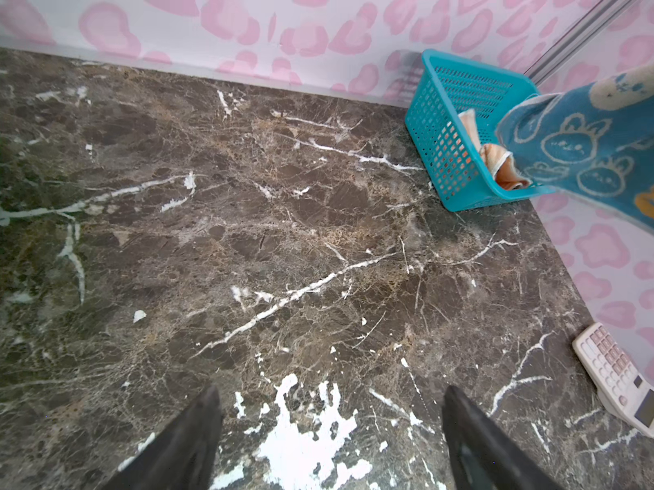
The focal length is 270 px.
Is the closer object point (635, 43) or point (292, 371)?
point (292, 371)

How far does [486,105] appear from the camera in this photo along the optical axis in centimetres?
59.7

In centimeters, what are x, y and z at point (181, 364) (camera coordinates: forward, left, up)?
(24.5, 12.9, -9.9)

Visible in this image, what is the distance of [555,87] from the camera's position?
0.602 metres

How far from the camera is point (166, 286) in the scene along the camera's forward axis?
10.38 inches

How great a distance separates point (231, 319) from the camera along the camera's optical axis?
27.5 centimetres

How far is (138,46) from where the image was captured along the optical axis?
35.3 centimetres

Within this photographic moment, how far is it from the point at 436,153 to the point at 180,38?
401mm

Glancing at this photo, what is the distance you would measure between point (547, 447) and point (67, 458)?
53.1 centimetres

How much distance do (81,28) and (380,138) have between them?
0.413 metres

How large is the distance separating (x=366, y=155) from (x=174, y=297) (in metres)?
0.331

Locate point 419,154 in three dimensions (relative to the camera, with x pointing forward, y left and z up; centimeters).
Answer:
(50.5, -17.0, 15.7)

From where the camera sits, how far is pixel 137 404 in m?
0.224

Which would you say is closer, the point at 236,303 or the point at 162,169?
the point at 236,303

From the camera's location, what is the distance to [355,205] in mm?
396

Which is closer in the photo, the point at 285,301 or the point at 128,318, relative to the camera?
the point at 128,318

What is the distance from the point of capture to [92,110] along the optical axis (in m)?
0.298
